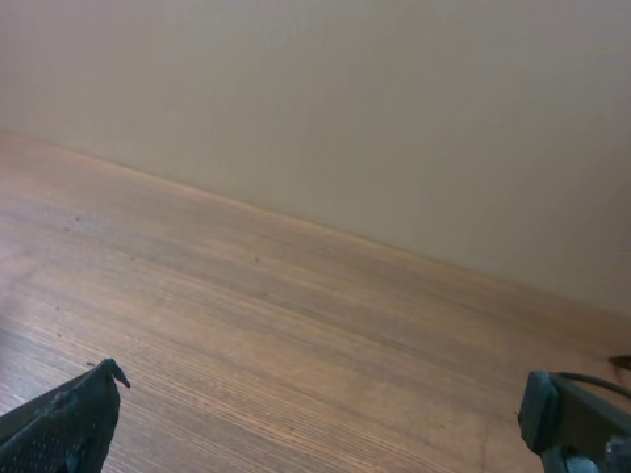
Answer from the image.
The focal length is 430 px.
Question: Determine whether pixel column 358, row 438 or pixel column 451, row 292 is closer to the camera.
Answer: Pixel column 358, row 438 is closest.

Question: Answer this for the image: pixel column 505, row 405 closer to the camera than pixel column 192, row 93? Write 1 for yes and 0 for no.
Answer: 1

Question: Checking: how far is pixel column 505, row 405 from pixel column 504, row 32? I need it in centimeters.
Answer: Around 42.0 centimeters.

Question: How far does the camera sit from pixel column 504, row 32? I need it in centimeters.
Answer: It's 50.2 centimeters away.

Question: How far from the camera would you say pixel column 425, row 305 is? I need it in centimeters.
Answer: It's 50.3 centimeters away.

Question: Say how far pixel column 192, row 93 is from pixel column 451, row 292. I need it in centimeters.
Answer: Estimated: 47.6 centimeters.

